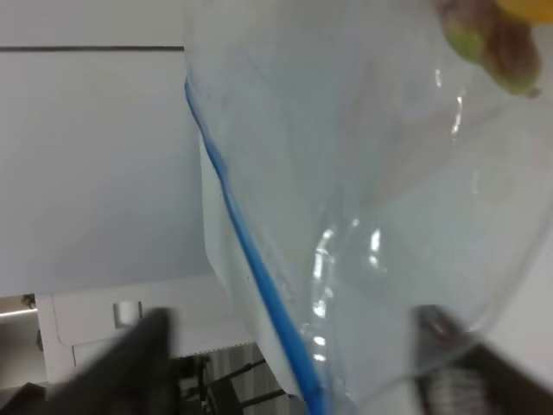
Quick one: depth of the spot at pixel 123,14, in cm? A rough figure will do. It's about 63 cm away.
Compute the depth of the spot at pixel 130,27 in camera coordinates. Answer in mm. Approximately 641 mm.
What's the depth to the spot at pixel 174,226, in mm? Close to 835 mm.
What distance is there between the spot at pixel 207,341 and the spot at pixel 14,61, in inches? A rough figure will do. Somewhere around 42 in.
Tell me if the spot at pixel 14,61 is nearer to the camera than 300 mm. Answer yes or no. No
